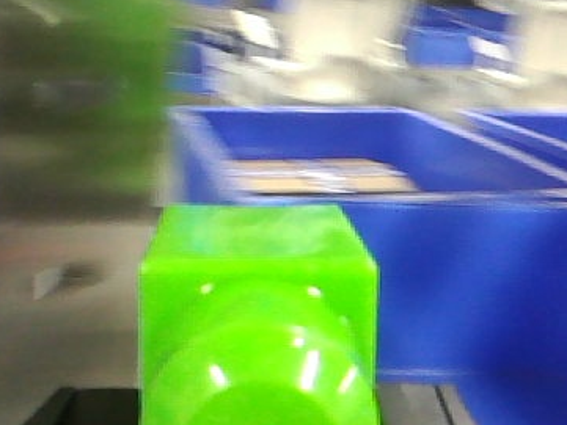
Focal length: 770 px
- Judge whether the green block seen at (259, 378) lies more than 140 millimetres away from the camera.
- nope
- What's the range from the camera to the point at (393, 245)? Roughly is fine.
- The point at (393, 245) sits about 716 millimetres away.
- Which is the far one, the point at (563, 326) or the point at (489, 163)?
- My answer is the point at (489, 163).
